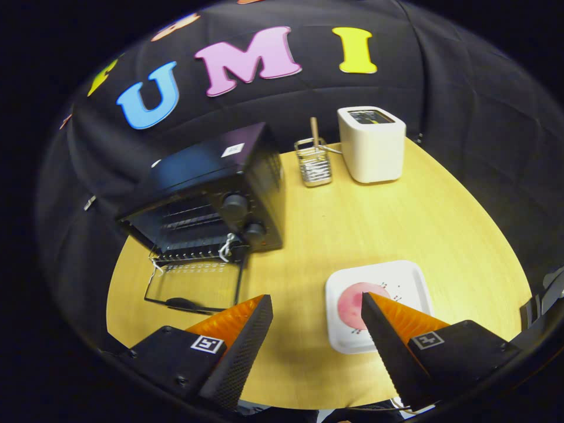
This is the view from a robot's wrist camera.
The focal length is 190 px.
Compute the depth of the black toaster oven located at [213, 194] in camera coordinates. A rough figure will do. Around 25 cm
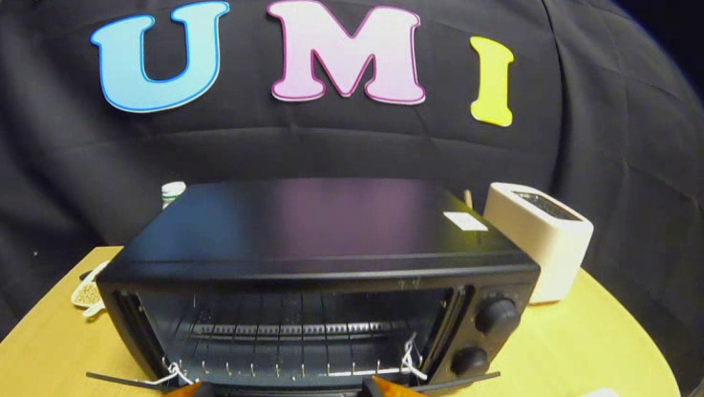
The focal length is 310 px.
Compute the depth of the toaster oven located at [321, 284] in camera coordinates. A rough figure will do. Around 18 cm
